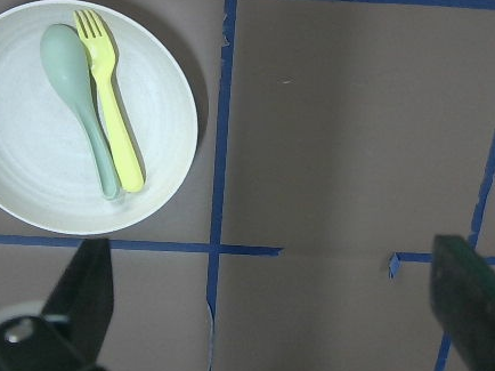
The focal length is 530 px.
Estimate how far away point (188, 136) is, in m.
0.44
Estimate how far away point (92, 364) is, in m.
0.08
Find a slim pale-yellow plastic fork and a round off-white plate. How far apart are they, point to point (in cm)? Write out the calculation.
Slim pale-yellow plastic fork: at (91, 29), depth: about 41.4 cm
Round off-white plate: at (21, 144), depth: about 45.1 cm
Gap in the image plane: about 11.5 cm
Depth gap = 45.1 - 41.4 = 3.7 cm
Straight-line distance = sqrt(gap in the image plane^2 + depth gap^2) = sqrt(11.5^2 + 3.7^2) = 12.1 cm
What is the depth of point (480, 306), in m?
0.11
